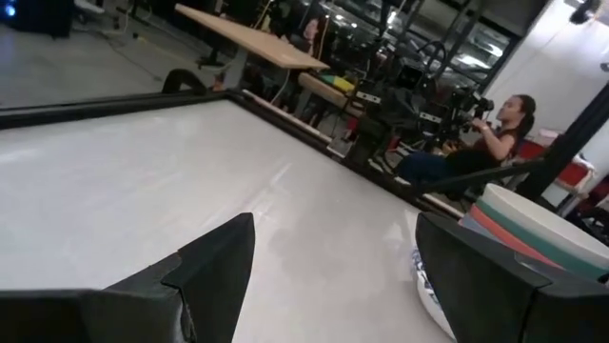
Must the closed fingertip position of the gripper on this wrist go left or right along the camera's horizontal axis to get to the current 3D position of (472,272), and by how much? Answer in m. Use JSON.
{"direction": "right", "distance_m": 0.031}

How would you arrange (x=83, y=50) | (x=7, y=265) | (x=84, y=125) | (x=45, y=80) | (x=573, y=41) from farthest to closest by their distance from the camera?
1. (x=573, y=41)
2. (x=83, y=50)
3. (x=45, y=80)
4. (x=84, y=125)
5. (x=7, y=265)

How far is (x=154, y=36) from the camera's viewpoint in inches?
176.58

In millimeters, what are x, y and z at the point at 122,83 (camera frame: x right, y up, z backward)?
(-1650, 815, -2723)

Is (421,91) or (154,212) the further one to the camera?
(421,91)

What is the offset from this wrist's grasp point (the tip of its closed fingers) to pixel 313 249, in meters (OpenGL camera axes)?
(-0.002, -0.073, -0.275)

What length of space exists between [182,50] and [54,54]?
2297 millimetres

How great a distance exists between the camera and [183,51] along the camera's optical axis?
15.215 ft

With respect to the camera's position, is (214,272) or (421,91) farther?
(421,91)

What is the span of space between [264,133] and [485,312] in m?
0.665

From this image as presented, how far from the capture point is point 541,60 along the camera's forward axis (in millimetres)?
3760

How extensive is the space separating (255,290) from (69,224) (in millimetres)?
163

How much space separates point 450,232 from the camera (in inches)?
3.44

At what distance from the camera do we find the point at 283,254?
344mm

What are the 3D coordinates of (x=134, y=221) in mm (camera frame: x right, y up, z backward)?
(-161, -44, -286)

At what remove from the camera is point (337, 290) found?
1.096 ft

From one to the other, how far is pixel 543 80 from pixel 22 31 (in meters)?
5.562

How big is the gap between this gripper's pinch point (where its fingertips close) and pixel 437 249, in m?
0.034

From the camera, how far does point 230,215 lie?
0.371 metres

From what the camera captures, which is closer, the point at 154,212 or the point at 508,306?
the point at 508,306

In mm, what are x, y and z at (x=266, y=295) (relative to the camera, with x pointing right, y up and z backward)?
(-37, -110, -279)

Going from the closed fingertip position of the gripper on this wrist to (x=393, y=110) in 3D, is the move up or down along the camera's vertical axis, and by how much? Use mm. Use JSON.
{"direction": "up", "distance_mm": 139}

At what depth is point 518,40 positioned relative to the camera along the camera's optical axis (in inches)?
152.49

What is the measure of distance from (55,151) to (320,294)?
1.019 feet

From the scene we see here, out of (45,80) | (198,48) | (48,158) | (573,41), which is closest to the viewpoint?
(48,158)

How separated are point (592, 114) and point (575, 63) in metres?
4.049

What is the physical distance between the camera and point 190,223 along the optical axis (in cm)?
32.2
